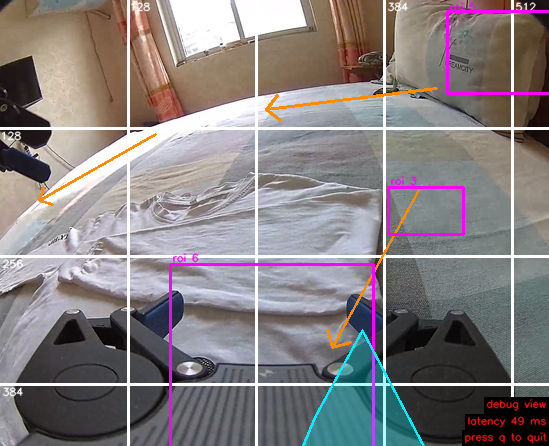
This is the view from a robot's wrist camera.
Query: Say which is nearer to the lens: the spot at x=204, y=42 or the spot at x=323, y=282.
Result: The spot at x=323, y=282 is closer to the camera.
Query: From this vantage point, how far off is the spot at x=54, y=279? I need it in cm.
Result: It's about 30 centimetres away.
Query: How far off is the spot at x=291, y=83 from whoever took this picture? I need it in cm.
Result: Roughly 205 centimetres.
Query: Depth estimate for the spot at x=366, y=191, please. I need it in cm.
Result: Approximately 27 centimetres.
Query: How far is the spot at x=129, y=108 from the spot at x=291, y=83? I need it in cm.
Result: Just about 175 centimetres.
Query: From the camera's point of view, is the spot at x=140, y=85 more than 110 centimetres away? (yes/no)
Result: yes
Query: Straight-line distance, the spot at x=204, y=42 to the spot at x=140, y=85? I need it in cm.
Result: It's about 81 centimetres.
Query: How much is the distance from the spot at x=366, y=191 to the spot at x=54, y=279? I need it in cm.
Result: Close to 46 centimetres.
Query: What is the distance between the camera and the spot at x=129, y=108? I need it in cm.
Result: Somewhere near 227 centimetres.
